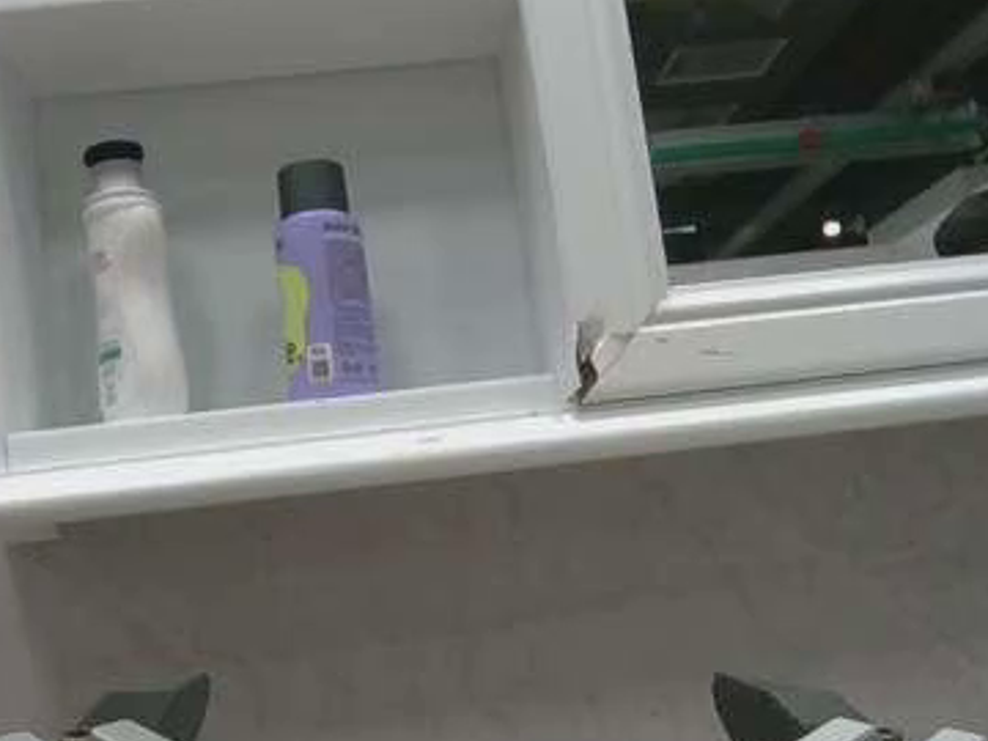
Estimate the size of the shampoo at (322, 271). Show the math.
Real size ≈ 12.0 cm
Endpoints: (312, 159), (335, 396)
Size in the image = √((335 − 312)² + (396 − 159)²) = 238 px
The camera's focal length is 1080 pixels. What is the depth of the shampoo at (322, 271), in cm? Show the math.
Distance = focal length × real size ÷ size in the image = 1080 × 12.0 ÷ 238 = 54.5 cm
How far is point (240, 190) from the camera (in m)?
0.609
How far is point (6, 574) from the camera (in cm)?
58.0
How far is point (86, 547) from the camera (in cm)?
58.3
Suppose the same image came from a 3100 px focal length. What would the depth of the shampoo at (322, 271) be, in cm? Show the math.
Distance = focal length × real size ÷ size in the image = 3100 × 12.0 ÷ 238 = 156.3 cm
